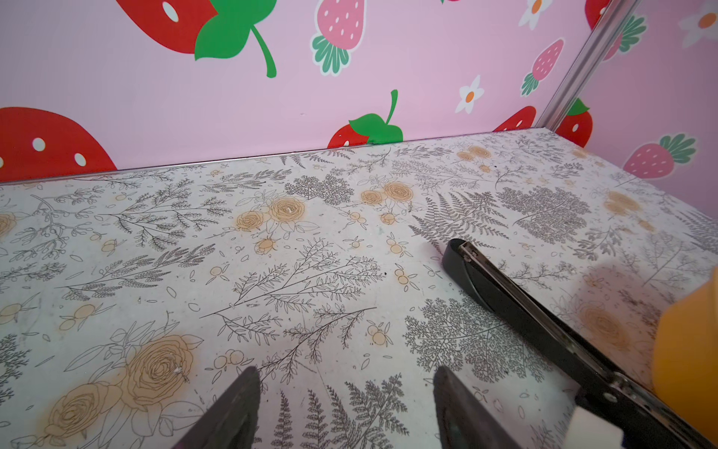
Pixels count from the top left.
1. What depth would a depth sensor at the camera report for the surface at 295,95, in cm? Just the number.
35.3
2. What depth would a depth sensor at the camera report for the surface at 132,227, in cm? Just the number.
24.4
3. What depth would a depth sensor at the camera report for the surface at 167,368, in cm? Just the number.
16.8
4. What depth would a depth sensor at the camera report for the surface at 136,155, in cm? Just the number.
32.1
5. What depth would a depth sensor at the camera report for the surface at 214,76, in cm? Just the number.
30.4
